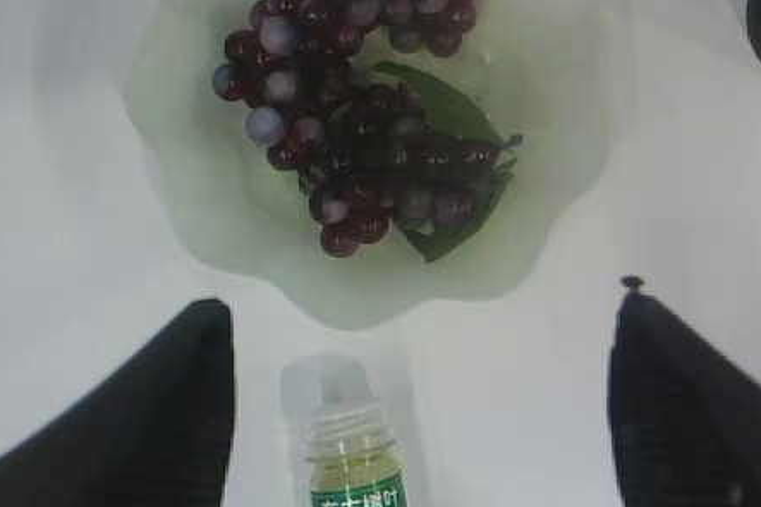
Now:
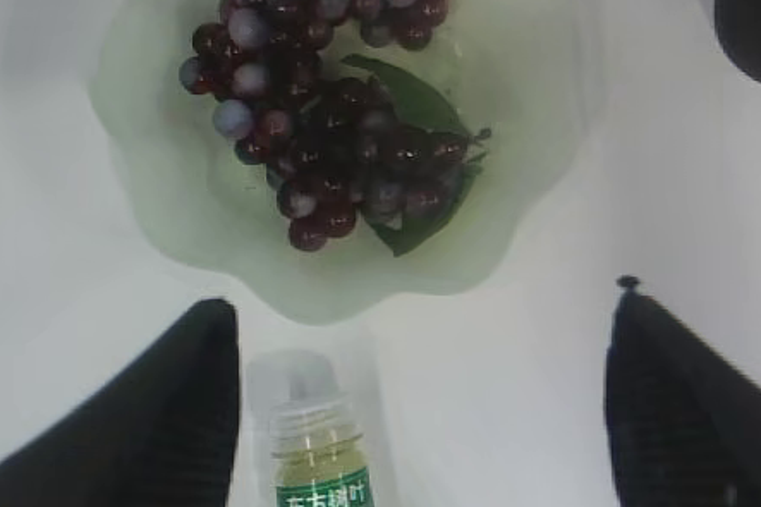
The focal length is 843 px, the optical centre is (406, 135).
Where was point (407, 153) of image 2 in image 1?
[438, 160]
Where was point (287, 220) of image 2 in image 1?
[319, 226]
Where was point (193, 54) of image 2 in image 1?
[224, 61]
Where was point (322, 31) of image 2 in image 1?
[352, 38]
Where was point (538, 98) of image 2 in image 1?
[569, 104]
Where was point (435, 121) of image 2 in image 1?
[465, 127]
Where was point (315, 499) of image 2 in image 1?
[349, 504]
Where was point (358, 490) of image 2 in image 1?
[392, 496]
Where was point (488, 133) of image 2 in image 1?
[519, 139]
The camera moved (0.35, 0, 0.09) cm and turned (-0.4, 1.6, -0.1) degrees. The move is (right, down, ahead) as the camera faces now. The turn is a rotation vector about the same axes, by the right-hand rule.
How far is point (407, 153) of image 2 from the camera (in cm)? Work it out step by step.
Same point in image 1: (438, 160)
Lens distortion: small
Without the rotation = (438, 160) rotated by (0.4, -1.6, 0.1) degrees = (414, 154)
Parallax in x = 414 − 407 = 7 px, too small to triangulate
Estimated depth ≈ 36.1 cm
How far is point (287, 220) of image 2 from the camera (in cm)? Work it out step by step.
Same point in image 1: (319, 226)
Lens distortion: small
Without the rotation = (319, 226) rotated by (0.4, -1.6, 0.1) degrees = (295, 220)
Parallax in x = 295 − 287 = 8 px, too small to triangulate
Estimated depth ≈ 39.9 cm
